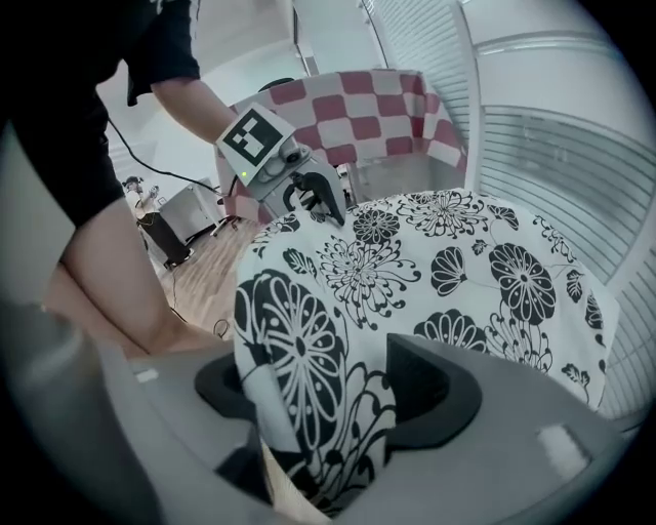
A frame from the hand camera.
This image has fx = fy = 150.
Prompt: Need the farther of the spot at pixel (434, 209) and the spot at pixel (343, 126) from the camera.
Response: spot at pixel (343, 126)

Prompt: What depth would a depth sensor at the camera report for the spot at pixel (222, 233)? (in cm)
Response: 204.5

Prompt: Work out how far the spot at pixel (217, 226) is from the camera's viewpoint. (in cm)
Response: 215.4

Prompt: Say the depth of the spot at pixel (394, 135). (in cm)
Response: 35.9

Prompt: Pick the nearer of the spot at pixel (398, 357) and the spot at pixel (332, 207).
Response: spot at pixel (398, 357)

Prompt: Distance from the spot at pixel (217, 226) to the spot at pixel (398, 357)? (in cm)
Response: 286.3

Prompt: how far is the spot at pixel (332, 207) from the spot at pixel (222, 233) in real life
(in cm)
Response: 246.6

